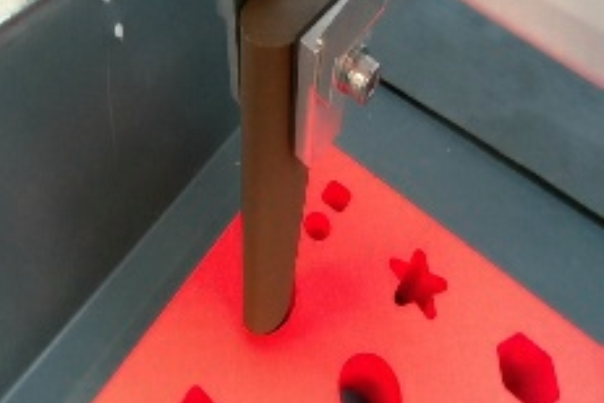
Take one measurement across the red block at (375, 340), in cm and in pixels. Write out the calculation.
Real span ≈ 26.9 cm
Edges: (142, 340), (592, 340)
Span in the image = 592 - 142 = 450 px
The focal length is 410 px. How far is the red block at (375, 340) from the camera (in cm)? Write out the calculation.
Distance = focal length · real span / span in the image = 410 · 26.9 / 450 = 24.5 cm
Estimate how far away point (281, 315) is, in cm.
22.6
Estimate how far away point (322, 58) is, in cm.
10.8
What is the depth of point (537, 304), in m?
0.255
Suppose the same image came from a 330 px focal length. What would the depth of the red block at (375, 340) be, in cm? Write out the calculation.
Distance = focal length · real span / span in the image = 330 · 26.9 / 450 = 19.7 cm
